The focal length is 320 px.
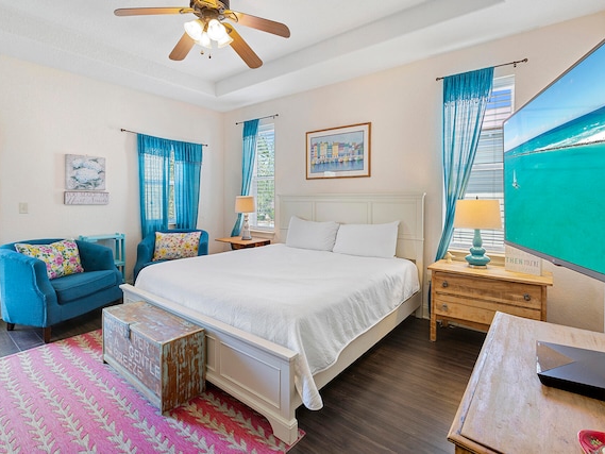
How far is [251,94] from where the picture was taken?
447cm

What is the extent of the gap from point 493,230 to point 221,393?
2637 mm

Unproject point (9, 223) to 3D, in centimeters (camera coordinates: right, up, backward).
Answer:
(-309, 3, -324)

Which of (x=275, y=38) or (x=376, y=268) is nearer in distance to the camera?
(x=376, y=268)

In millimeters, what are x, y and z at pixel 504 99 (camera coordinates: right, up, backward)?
(1865, 1181, -3023)

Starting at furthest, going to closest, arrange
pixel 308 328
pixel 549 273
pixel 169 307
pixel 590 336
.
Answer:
pixel 549 273 → pixel 169 307 → pixel 308 328 → pixel 590 336

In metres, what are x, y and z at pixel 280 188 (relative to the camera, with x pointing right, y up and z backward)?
(-0.34, 0.57, -4.72)

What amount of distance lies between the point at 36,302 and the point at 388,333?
3.12 metres

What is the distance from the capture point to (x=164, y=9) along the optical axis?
7.10 feet

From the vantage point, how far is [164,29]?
10.1ft

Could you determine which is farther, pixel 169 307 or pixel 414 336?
pixel 414 336

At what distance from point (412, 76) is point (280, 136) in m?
1.93

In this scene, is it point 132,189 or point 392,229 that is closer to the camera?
point 392,229

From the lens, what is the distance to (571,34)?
2.70 m

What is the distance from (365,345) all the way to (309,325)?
0.83 meters

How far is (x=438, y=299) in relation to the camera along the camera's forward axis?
283 cm

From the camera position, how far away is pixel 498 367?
974 mm

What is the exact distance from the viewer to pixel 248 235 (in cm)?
477

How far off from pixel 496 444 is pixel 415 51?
11.3ft

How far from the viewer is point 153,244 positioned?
4169 millimetres

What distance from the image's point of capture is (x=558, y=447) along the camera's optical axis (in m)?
0.66

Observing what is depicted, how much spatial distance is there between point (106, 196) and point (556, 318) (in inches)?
196

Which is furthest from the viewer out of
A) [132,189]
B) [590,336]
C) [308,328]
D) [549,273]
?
[132,189]
